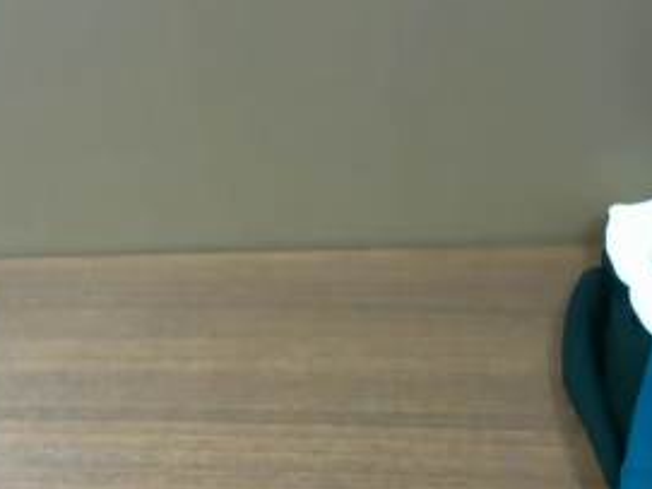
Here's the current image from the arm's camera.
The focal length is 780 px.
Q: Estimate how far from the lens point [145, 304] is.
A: 574 millimeters
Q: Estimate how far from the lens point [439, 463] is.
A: 388 millimeters
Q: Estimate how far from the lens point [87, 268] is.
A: 641 millimeters
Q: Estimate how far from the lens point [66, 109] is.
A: 610 millimeters
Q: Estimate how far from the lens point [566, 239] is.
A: 619 millimeters
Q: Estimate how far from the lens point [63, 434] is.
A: 437 millimeters
